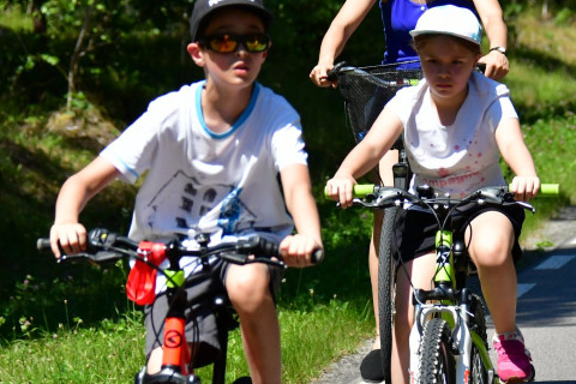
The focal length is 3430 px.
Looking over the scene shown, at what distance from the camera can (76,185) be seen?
9.57 m

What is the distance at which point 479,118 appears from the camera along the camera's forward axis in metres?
12.7

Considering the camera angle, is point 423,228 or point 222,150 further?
point 423,228

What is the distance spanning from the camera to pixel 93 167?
976 centimetres

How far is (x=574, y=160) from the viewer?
34.2m

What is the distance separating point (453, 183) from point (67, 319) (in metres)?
9.13

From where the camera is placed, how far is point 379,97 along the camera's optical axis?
15.5m

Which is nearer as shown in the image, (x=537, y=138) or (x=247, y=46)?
(x=247, y=46)

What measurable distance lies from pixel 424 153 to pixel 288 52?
30.2m

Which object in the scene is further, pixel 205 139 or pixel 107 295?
pixel 107 295

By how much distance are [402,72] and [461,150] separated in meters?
2.79

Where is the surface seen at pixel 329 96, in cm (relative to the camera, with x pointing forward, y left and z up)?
(5144, -62, 143)

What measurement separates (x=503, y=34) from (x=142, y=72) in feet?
87.9

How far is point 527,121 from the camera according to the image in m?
46.7

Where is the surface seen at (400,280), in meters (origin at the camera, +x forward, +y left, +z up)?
(12.39, -0.41, -0.32)

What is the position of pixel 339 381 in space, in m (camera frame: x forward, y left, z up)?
(17.09, -0.25, -0.94)

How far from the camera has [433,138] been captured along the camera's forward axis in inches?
501

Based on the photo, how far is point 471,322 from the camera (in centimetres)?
1215

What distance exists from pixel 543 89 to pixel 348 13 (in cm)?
4099

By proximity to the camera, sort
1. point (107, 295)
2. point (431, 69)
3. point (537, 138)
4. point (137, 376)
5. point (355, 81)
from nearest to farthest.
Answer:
point (137, 376), point (431, 69), point (355, 81), point (107, 295), point (537, 138)

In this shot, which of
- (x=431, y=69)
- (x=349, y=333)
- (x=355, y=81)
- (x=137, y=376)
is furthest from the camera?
(x=349, y=333)

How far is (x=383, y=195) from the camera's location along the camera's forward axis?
1182cm

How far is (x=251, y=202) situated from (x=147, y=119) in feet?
1.28
